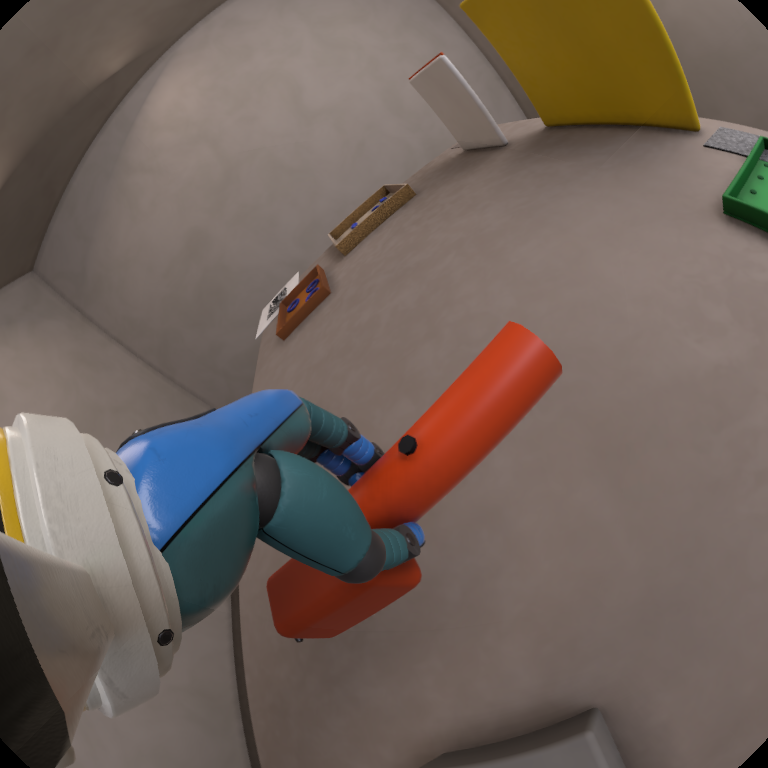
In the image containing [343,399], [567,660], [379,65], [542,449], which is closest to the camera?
[567,660]

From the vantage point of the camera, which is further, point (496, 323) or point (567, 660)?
point (496, 323)

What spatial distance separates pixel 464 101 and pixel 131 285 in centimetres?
253.2

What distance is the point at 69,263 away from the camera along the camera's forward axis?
1.510 meters

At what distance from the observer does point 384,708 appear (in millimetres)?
177

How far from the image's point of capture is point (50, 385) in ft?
4.117

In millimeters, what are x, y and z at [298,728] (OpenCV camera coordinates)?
(-98, 395, 193)

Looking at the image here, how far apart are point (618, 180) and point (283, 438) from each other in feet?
1.939

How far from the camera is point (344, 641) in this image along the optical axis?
24.8 centimetres

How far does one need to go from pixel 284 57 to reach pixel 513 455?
259.6 centimetres

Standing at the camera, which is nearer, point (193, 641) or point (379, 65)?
point (193, 641)

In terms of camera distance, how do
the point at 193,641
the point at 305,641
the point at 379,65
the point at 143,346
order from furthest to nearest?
the point at 143,346
the point at 379,65
the point at 193,641
the point at 305,641

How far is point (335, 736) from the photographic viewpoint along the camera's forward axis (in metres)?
0.172

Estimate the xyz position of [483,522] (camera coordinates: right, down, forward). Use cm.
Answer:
(8.6, 11.9, 24.5)

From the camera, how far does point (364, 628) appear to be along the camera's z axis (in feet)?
0.810

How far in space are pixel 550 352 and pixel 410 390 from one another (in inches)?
10.90

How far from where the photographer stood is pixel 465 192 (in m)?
0.665

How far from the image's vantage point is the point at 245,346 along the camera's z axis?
243.4 centimetres

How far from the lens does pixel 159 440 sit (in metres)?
0.057

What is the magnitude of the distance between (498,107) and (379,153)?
3.664 ft

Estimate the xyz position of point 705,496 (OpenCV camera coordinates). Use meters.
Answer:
(0.226, 0.079, 0.128)

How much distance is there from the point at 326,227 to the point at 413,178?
1.165 metres

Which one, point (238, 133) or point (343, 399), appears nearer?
point (343, 399)
